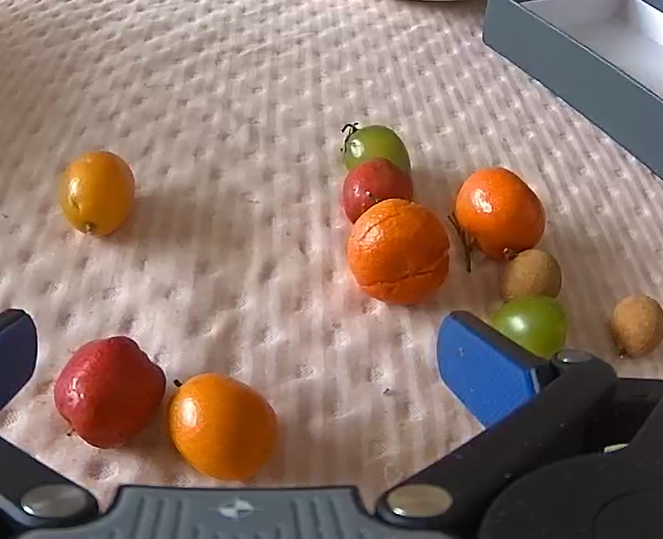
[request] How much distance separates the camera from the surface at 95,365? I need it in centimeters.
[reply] about 17.5 centimeters
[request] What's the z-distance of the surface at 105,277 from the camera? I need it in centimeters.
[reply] about 23.5 centimeters
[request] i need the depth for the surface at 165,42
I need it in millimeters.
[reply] about 365 millimeters
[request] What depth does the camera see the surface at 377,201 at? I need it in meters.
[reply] about 0.250 meters
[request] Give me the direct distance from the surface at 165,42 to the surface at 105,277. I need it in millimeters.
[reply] about 198 millimeters
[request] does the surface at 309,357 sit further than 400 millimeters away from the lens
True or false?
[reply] false
